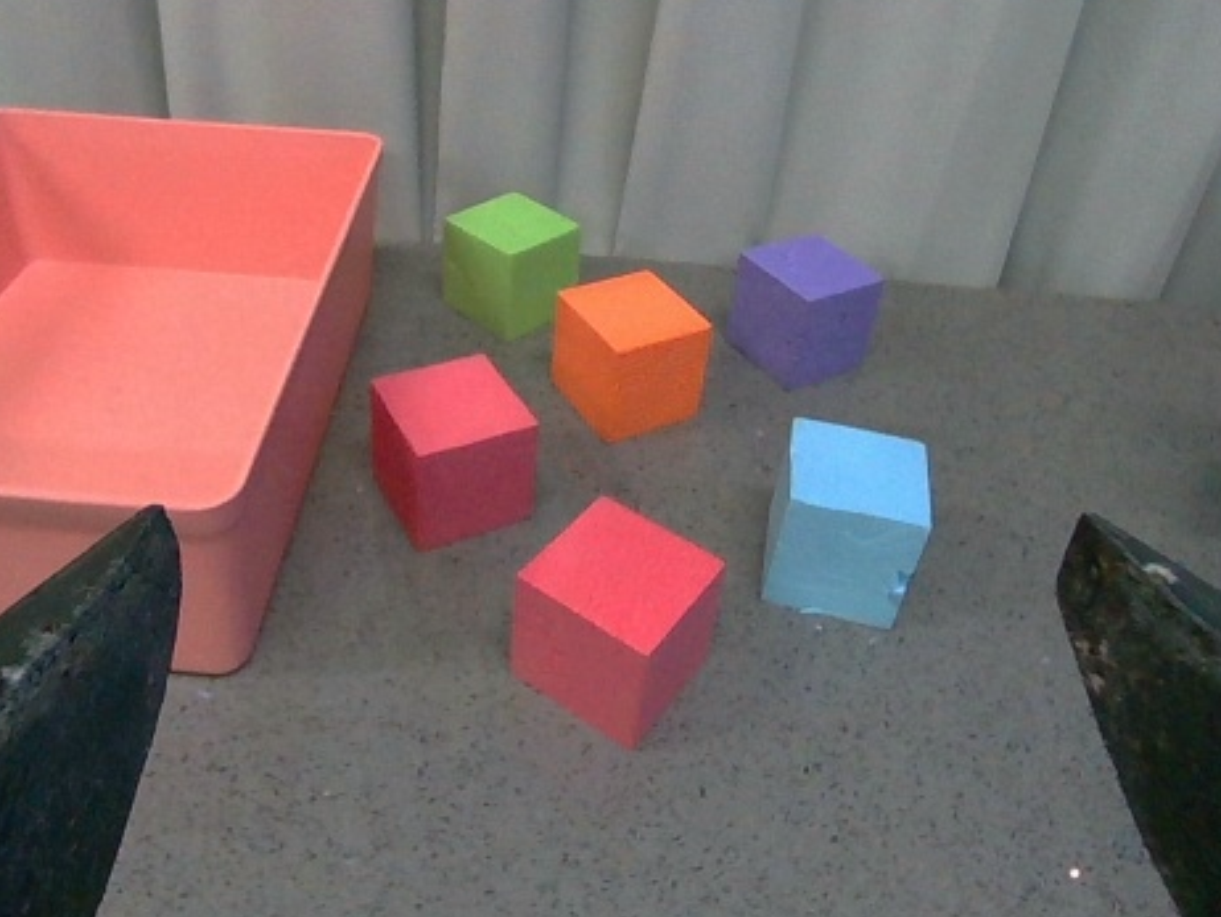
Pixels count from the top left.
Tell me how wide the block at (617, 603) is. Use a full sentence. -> To grasp the block at (617, 603), the gripper must open about 82 millimetres.
